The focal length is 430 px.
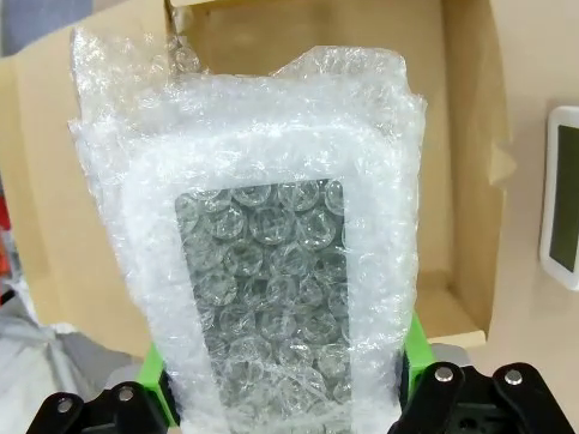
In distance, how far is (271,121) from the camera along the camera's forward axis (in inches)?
3.63

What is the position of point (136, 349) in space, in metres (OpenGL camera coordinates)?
(-0.112, -0.099, -0.298)

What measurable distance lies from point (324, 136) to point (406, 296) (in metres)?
0.047

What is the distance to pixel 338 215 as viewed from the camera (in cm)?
9.7

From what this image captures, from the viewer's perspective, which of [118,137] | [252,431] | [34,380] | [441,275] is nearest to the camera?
[118,137]

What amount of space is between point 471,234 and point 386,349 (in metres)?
0.216

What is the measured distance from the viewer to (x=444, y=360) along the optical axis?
10.8 centimetres

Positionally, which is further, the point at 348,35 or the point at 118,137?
the point at 348,35

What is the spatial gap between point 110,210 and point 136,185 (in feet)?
0.036

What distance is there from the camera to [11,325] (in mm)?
1420

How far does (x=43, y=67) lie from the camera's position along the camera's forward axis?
0.898ft

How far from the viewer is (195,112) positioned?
3.79 inches

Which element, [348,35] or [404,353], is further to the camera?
[348,35]

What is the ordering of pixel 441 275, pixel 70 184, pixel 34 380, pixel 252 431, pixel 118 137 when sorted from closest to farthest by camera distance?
1. pixel 118 137
2. pixel 252 431
3. pixel 70 184
4. pixel 441 275
5. pixel 34 380

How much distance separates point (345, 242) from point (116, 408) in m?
0.069

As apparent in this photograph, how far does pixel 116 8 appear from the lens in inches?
9.04

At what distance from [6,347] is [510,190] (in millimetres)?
1762

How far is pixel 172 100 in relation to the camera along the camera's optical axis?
99 millimetres

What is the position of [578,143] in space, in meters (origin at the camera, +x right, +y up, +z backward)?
(0.209, 0.051, -0.264)

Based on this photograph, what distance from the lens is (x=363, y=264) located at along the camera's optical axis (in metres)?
0.101

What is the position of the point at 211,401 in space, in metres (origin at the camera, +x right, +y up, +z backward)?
(-0.022, -0.052, -0.114)

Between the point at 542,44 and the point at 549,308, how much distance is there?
0.237 meters
